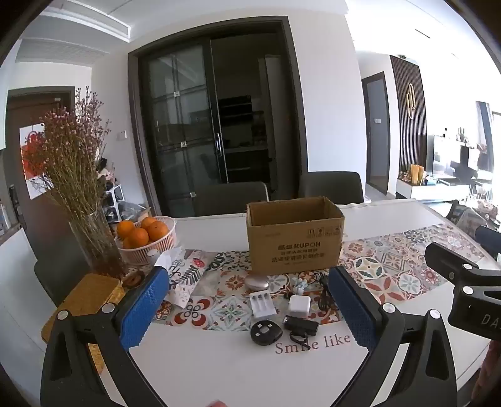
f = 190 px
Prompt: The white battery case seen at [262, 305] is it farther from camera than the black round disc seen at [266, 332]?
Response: yes

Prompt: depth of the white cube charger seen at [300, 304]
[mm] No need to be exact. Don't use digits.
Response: three hundred fifty-six millimetres

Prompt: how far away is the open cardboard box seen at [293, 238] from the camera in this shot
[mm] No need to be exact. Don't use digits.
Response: four hundred thirty-two millimetres

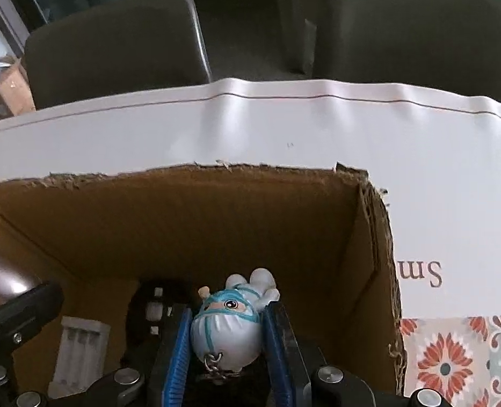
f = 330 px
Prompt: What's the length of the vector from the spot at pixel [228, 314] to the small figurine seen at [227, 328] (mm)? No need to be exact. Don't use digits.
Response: five millimetres

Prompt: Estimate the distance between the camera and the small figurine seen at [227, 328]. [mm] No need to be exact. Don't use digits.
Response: one hundred five millimetres

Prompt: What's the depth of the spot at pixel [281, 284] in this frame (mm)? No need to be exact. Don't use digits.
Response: two hundred thirty-four millimetres

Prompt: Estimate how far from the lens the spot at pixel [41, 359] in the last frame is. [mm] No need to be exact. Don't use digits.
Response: two hundred nine millimetres

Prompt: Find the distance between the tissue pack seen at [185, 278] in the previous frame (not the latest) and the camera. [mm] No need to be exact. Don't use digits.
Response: four hundred thirty-six millimetres

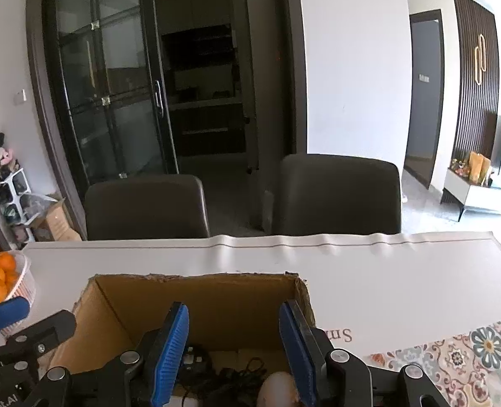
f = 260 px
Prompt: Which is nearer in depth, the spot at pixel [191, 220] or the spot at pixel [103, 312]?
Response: the spot at pixel [103, 312]

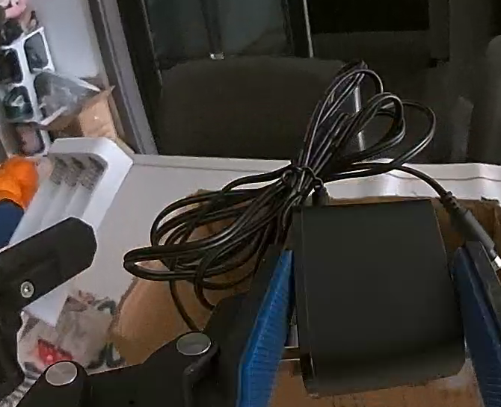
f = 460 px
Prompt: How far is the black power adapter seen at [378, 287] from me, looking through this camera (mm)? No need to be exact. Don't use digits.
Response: one hundred six millimetres

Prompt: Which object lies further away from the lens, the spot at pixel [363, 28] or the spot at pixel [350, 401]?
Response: the spot at pixel [363, 28]

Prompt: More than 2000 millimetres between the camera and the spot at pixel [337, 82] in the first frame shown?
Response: no

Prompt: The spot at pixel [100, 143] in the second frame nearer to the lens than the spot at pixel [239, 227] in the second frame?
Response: no

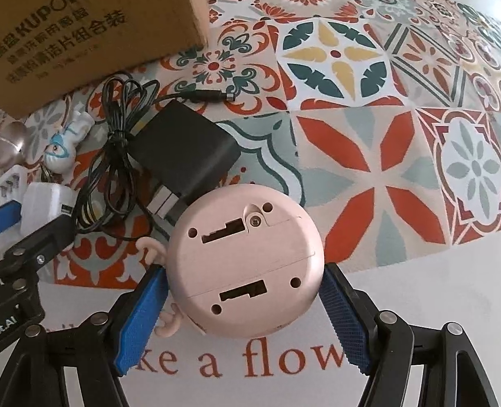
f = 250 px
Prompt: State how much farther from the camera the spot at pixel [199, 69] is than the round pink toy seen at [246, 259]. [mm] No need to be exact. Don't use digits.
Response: sixty-six millimetres

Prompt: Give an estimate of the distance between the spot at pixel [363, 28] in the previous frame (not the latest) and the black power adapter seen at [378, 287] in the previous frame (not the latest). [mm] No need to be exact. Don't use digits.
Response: two thousand six hundred seventy-six millimetres

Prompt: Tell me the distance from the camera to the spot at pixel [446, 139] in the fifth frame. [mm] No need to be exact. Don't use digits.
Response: one hundred thirty-five millimetres

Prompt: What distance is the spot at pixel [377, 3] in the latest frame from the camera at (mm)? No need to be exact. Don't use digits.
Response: one hundred seventy millimetres

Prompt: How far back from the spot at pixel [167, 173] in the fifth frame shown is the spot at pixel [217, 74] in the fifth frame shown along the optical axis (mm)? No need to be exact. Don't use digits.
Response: forty-five millimetres

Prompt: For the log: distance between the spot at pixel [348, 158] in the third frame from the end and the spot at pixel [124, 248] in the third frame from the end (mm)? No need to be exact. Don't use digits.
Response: six hundred forty-four millimetres

